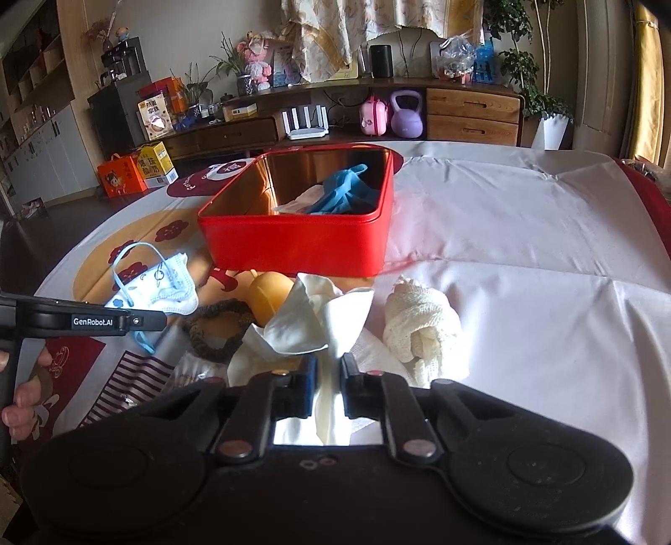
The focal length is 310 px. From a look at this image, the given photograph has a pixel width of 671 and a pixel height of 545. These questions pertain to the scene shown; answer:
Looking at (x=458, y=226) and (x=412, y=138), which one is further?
(x=412, y=138)

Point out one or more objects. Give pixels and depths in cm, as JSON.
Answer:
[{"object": "white cloth", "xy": [319, 323], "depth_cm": 14.7}]

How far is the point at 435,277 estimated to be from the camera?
0.265m

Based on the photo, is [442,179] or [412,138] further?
[412,138]

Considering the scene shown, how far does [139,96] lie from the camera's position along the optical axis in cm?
171.2

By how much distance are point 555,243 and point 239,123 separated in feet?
5.905

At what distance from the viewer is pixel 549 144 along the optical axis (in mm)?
1244

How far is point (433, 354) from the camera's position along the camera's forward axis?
0.167 metres

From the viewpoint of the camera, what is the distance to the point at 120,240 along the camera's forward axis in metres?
0.422

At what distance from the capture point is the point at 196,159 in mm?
2025

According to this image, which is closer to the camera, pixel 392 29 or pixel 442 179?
pixel 442 179

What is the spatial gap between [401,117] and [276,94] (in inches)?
27.89

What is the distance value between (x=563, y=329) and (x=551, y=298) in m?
0.034

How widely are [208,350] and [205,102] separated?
2.284 metres

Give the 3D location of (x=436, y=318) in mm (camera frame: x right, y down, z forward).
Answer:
(64, 19, 178)

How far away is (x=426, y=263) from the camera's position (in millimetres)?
278

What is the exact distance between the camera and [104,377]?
22.7 cm

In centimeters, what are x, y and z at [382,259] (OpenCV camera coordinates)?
(4.9, -2.4, 28.3)
